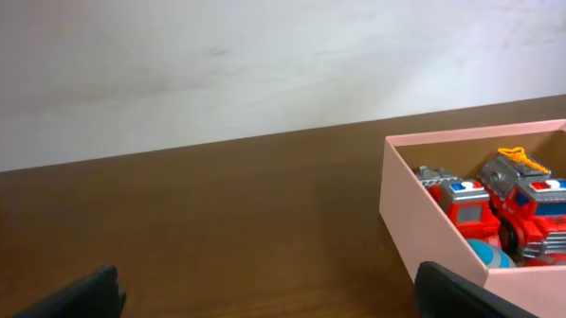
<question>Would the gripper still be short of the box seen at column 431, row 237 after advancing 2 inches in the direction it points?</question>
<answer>Yes.</answer>
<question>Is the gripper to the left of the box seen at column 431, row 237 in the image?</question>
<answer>Yes.</answer>
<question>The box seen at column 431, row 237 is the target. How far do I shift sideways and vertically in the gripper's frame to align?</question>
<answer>Right by 5.1 inches; down by 3.3 inches.</answer>
